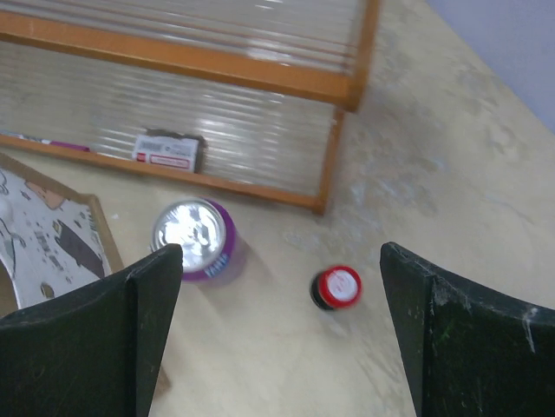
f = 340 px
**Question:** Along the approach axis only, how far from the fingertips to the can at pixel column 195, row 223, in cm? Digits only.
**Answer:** 6.9

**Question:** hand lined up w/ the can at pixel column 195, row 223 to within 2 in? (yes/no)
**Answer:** No.

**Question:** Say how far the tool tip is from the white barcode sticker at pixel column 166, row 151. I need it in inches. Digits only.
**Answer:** 10.3

